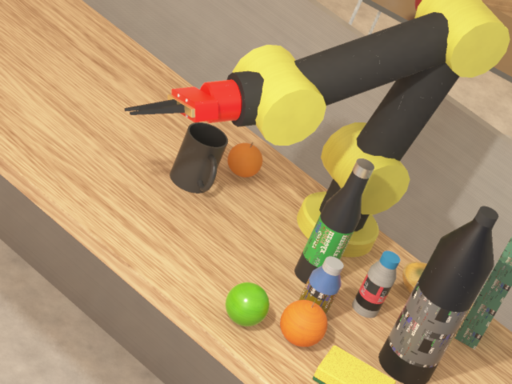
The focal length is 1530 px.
Find how much deeper pixel (466, 183) is than the ball @ (247, 304) in this image. Roughly is fine. 2ft.
I'm trying to tell which is farther from the camera, pixel (486, 303) or pixel (510, 310). Pixel (510, 310).
Estimate how far from the lens the bottle @ (376, 286) is. Roughly is fine. 8ft.
I need to know which is nearer the camera, pixel (218, 4) or the mug @ (198, 158). The mug @ (198, 158).
Depth to pixel (374, 169), please. Roughly is fine. 8ft.
Tell me how far into the scene pixel (234, 155) sits, measured from the camera. Roughly is fine. 9ft.
